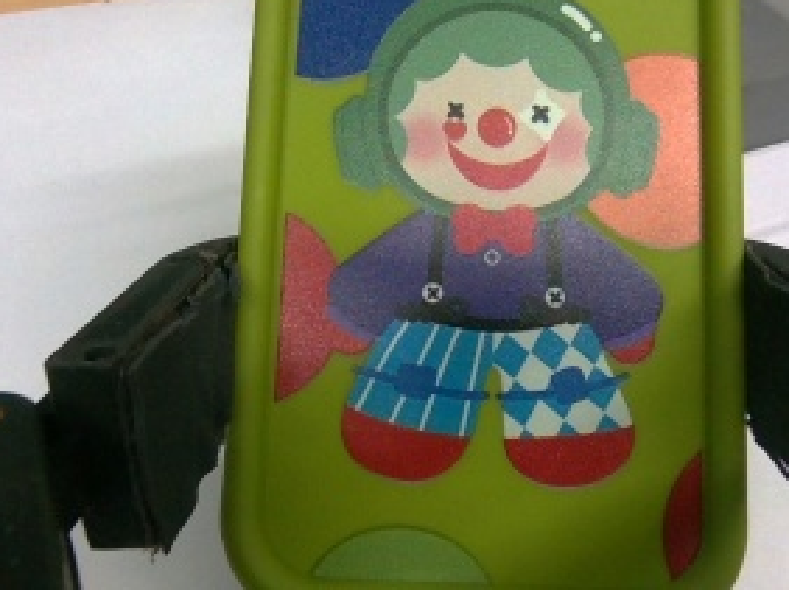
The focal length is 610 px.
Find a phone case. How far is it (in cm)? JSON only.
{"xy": [485, 440], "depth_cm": 8.7}
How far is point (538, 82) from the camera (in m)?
0.088
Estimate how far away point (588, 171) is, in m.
0.086
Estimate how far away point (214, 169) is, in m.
0.235
